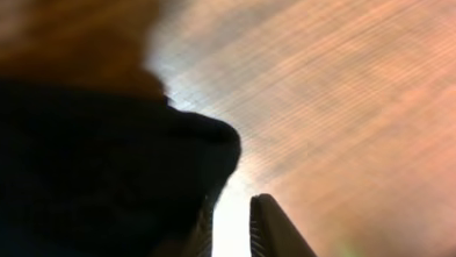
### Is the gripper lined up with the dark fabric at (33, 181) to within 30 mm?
No

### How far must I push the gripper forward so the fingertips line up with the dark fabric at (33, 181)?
Still 34 mm.

